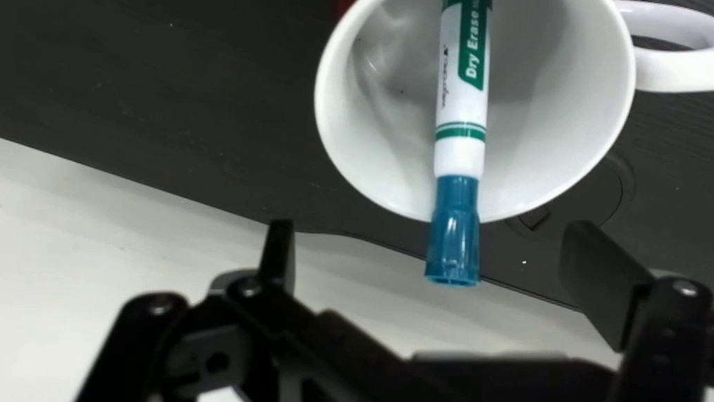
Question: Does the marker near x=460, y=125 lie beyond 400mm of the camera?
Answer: nope

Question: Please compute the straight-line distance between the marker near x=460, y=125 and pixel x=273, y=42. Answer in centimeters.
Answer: 11.4cm

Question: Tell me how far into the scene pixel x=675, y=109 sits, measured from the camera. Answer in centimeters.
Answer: 26.1cm

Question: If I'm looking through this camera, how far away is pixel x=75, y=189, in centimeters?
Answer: 34.3cm

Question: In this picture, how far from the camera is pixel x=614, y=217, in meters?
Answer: 0.305m

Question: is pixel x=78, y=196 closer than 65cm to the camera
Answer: yep

